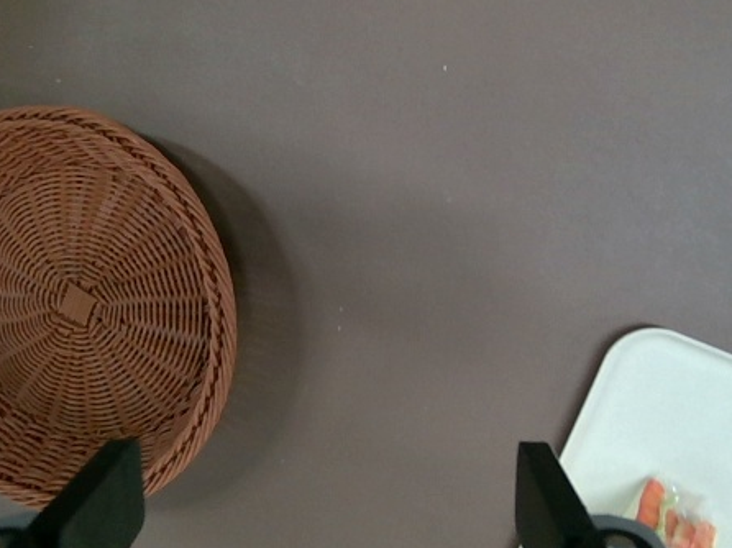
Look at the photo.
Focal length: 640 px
**distance from camera to pixel [399, 227] in cm? Just the number.**
44.6

**Depth of pixel [642, 353] from the viewer in cm? Just the number.**
41.5

**Is pixel [145, 30] further back in the scene than pixel [713, 325]?**
yes

**What's the distance to pixel [634, 286] from the camera position in cm? Just the number.**
41.4

**Depth of pixel [660, 297] from the viewer in cm? Just the number.**
41.1

**From the camera's point of view, is pixel [494, 179] more than 20 cm away?**
yes

**How much is the distance from pixel [399, 227] to pixel [145, 30] in cm? Just the number.**
24.2

